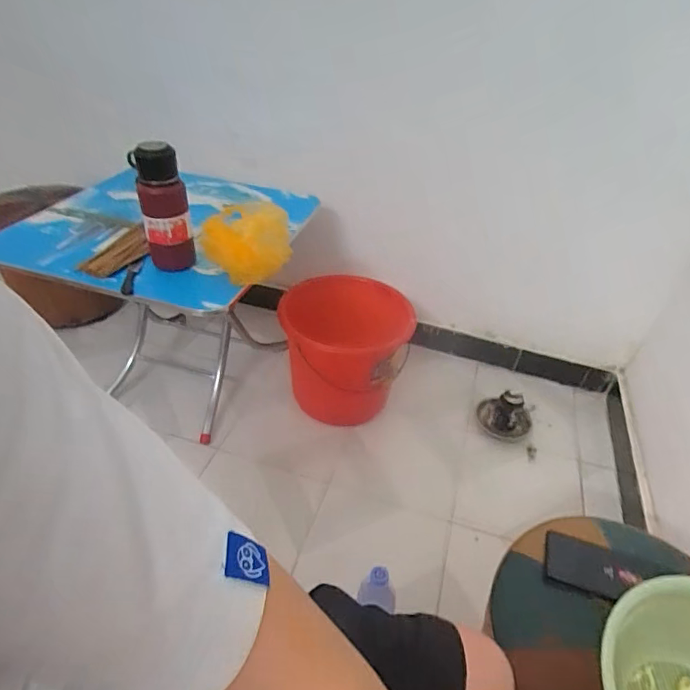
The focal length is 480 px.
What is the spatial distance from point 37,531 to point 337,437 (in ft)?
3.781

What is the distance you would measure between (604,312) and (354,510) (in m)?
0.909

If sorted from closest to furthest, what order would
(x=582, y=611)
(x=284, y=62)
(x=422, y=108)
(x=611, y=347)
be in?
(x=582, y=611), (x=284, y=62), (x=422, y=108), (x=611, y=347)

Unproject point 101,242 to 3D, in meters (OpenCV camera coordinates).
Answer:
(-0.548, -0.230, 1.078)

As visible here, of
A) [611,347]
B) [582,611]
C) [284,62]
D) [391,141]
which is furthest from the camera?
[611,347]

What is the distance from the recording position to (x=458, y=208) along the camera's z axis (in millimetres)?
1204

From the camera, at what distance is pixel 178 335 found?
4.960 ft

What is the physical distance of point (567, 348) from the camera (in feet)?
4.771

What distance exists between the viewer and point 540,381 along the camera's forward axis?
1.531m

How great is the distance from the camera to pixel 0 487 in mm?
165

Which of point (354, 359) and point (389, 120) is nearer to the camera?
point (389, 120)

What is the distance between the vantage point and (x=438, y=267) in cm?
140.8

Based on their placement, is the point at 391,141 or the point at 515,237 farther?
the point at 515,237

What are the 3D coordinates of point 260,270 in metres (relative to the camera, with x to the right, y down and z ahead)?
(-0.160, -0.140, 0.909)

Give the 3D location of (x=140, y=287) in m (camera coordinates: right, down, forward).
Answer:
(-0.396, -0.111, 0.926)

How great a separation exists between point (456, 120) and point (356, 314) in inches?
23.45

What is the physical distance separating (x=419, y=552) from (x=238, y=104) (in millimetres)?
1084

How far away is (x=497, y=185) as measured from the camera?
1.111 m

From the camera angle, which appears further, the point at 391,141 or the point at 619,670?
the point at 391,141

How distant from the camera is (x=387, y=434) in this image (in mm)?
1298

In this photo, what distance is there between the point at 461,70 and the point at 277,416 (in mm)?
961

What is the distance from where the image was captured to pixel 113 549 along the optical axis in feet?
0.590

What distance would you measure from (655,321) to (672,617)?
977 millimetres
